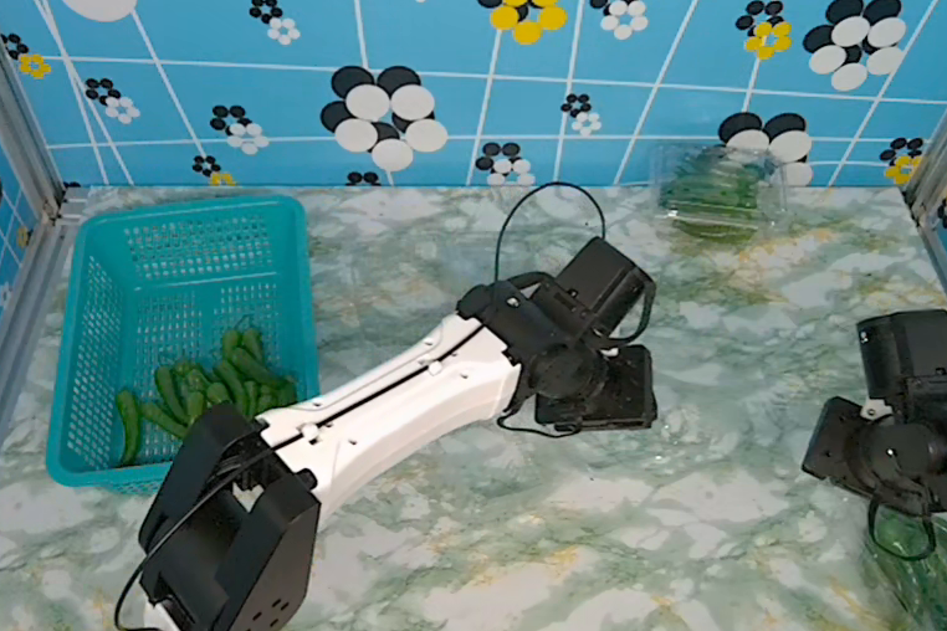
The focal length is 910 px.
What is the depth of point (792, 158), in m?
1.221
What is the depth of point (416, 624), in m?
0.875
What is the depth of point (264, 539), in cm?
48.9
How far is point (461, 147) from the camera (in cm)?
121.1
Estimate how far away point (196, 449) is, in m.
0.522
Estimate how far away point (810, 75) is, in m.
1.122
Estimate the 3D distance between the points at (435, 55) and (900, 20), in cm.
54.2
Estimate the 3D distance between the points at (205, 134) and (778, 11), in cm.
72.3
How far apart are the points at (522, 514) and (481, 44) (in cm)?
54.9
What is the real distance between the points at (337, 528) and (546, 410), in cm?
27.3
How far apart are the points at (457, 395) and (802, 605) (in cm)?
51.2
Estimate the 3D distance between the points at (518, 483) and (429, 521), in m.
0.102
